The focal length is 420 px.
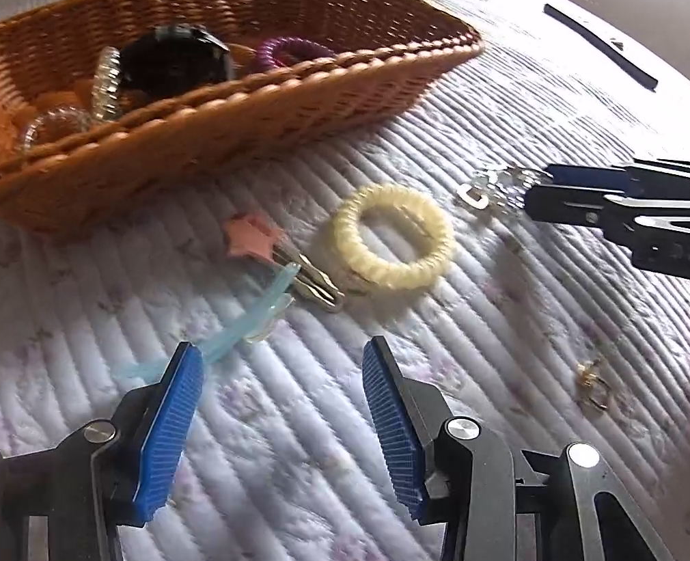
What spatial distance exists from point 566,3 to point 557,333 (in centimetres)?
121.2

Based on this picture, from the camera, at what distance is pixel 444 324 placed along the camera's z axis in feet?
0.531

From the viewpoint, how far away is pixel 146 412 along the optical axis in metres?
0.081

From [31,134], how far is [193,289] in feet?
0.418

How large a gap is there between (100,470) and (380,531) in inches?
3.32

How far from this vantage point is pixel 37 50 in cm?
17.8

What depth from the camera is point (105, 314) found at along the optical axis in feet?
0.444

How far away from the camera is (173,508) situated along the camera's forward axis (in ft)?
0.340

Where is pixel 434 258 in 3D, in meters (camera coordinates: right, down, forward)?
(0.036, -0.008, 0.168)

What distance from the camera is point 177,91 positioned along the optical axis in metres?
0.174

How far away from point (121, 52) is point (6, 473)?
0.173m

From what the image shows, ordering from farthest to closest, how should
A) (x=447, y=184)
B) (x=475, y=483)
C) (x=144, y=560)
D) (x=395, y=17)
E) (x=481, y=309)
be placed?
(x=395, y=17) → (x=447, y=184) → (x=481, y=309) → (x=144, y=560) → (x=475, y=483)

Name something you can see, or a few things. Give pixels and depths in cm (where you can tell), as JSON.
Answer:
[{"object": "pink star clip", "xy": [251, 236], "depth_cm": 15.7}, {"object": "purple coil tie", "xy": [285, 49]}, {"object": "pale blue clip", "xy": [240, 324], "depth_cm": 14.6}, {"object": "small gold ring", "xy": [591, 382]}, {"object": "black bangle", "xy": [175, 60]}, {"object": "cream coil bracelet", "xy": [391, 236]}]

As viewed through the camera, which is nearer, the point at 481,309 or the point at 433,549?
the point at 433,549

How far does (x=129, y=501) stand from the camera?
61 millimetres

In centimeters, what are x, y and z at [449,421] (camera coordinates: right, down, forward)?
(2.2, 3.0, 8.4)

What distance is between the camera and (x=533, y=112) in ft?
0.981

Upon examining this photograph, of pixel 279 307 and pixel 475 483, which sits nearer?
pixel 475 483
